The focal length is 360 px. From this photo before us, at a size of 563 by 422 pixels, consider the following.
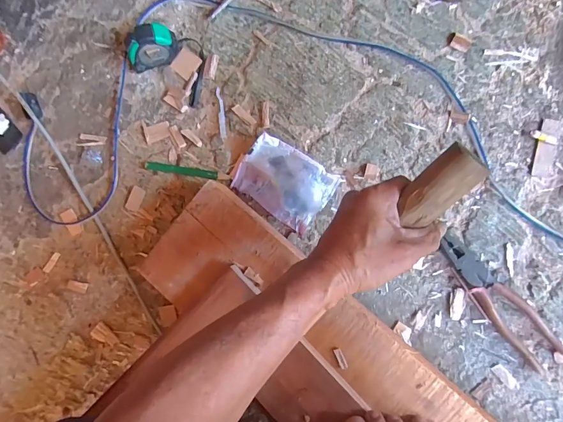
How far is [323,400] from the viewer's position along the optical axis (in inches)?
15.56

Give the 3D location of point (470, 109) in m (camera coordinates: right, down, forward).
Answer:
(0.253, -0.136, 0.479)

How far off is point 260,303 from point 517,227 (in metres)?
0.375

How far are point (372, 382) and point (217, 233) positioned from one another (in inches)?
10.07

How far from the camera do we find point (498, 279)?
18.14 inches

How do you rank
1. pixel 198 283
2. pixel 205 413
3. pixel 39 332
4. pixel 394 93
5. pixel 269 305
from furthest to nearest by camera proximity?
pixel 39 332
pixel 394 93
pixel 198 283
pixel 269 305
pixel 205 413

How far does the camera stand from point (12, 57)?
0.590m

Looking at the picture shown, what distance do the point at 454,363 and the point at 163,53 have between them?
585 millimetres

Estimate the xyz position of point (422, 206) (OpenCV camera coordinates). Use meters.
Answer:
(0.119, -0.003, 0.301)

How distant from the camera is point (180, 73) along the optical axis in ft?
1.803

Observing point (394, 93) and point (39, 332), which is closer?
point (394, 93)

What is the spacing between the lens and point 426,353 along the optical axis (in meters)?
0.470

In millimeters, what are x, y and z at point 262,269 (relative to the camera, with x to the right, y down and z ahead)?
(-24, 72, 443)

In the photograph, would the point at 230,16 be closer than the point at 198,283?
No

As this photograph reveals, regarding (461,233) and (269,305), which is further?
(461,233)

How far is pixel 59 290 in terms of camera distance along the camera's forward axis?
0.555m

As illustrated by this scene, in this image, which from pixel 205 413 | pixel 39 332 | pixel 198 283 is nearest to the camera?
pixel 205 413

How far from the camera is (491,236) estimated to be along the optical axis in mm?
464

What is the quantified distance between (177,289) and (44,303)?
262 mm

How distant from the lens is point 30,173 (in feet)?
1.862

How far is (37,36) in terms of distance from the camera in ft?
1.915

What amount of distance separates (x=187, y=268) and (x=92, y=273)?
191 millimetres

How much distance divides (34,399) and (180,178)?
16.04 inches
